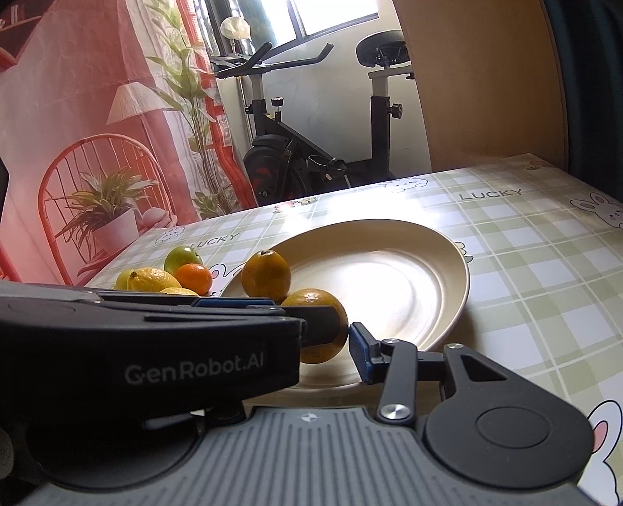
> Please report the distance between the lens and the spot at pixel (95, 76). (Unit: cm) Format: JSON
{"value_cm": 55.8}
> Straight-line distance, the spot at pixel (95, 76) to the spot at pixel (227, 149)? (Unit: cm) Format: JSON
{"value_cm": 68.4}
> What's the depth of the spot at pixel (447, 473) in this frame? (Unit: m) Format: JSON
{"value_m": 0.034}
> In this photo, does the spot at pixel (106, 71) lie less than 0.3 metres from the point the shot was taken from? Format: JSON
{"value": false}
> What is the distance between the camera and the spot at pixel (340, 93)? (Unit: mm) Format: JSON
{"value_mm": 1212}
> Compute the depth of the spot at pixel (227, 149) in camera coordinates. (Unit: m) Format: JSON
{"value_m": 1.182}
